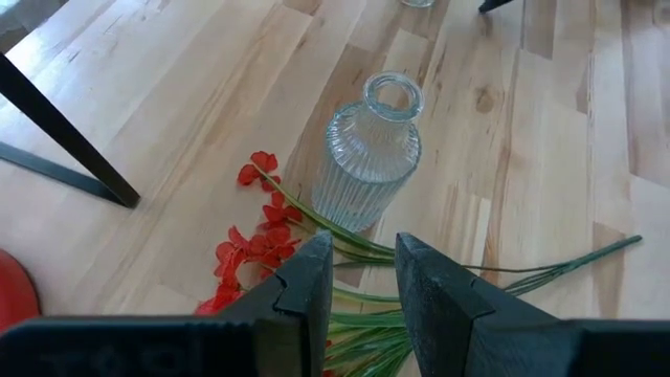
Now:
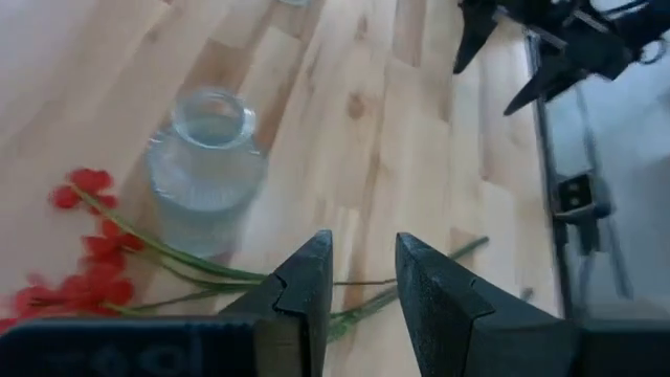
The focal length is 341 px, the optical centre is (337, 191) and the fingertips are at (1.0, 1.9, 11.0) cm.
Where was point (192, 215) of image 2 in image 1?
[362, 184]
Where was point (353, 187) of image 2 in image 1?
[484, 177]
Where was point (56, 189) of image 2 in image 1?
[242, 167]
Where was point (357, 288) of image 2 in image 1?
[494, 274]
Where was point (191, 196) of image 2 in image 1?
[364, 167]
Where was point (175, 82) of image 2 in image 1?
[320, 83]
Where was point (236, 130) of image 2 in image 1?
[411, 107]
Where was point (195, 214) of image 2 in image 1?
[365, 183]
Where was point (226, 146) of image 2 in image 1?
[404, 120]
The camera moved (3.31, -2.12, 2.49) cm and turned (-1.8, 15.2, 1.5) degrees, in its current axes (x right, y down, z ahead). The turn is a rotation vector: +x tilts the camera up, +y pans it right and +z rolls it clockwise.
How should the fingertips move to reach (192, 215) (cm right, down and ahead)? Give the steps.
Same point in image 1: (362, 184)
Lens distortion: small
Corrected for the turn = (362, 184) rotated by (1.8, -15.2, -1.5) degrees = (270, 174)
Shift in x = 270 - 192 = 78 px
Pixels from centre = 270 - 337 = -67 px
Depth = (focal length * move right - pixels from centre * move ahead) / shift = (341 * 3.31 - (-67) * 2.49) / 78 = (1128.71 - (-166.83)) / 78 = 1295.54 / 78 = 16.6 cm
Right of the camera = (x - centre x) * depth / focal length = (192 - 337) * 16.6 / 341 = -7.1 cm
Down from the camera = (y - centre y) * depth / focal length = (215 - 191) * 16.6 / 341 = 1.2 cm
From the fingertips = (right, down, depth) - fingertips = (-7.1, 1.2, 16.6) - (1.0, 1.9, 11.0) = (-8.1, -0.7, 5.6) cm
Between the fingers? no
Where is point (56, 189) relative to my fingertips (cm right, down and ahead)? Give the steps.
Same point in image 1: (242, 167)
Lens distortion: small
Corrected for the turn = (242, 167) rotated by (1.8, -15.2, -1.5) degrees = (133, 157)
Shift in x = 133 - 56 = 77 px
Pixels from centre = 133 - 337 = -204 px
Depth = (focal length * move right - pixels from centre * move ahead) / shift = (341 * 3.31 - (-204) * 2.49) / 77 = (1128.71 - (-507.96)) / 77 = 1636.67 / 77 = 21.3 cm
Right of the camera: about -17.8 cm
Down from the camera: about -0.2 cm
From the fingertips = (right, down, depth) - fingertips = (-17.8, -0.2, 21.3) - (1.0, 1.9, 11.0) = (-18.8, -2.1, 10.3) cm
Between the fingers? no
